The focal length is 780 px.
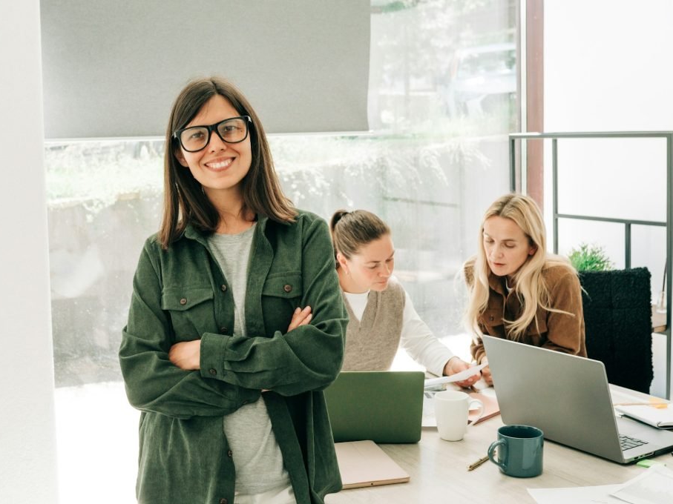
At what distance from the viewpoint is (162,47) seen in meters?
2.79

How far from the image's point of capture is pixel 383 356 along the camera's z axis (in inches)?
103

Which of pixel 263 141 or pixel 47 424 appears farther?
pixel 47 424

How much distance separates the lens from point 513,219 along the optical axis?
2.49 metres

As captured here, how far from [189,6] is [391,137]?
113cm

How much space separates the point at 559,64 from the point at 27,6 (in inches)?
103

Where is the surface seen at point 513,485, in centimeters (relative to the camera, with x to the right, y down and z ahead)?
(37, 48, 161)

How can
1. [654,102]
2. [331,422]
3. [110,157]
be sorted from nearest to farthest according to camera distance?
[331,422]
[110,157]
[654,102]

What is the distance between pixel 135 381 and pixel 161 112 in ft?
5.02

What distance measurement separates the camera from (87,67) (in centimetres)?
268

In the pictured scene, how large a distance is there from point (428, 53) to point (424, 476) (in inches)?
94.5

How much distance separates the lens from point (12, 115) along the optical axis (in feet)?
7.44

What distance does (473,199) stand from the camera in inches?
153

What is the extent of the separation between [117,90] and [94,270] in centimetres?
69

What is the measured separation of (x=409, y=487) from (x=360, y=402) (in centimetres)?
26

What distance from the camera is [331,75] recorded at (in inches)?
124

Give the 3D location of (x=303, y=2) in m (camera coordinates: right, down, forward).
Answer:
(-0.13, -0.97, 3.04)

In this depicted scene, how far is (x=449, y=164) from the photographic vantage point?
12.4ft

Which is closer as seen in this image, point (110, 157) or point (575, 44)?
point (110, 157)

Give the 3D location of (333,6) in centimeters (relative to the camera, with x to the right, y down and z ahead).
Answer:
(-1, -98, 311)

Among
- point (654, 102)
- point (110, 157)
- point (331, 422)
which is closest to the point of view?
point (331, 422)

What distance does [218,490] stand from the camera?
1.43m

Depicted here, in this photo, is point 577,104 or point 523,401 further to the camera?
point 577,104
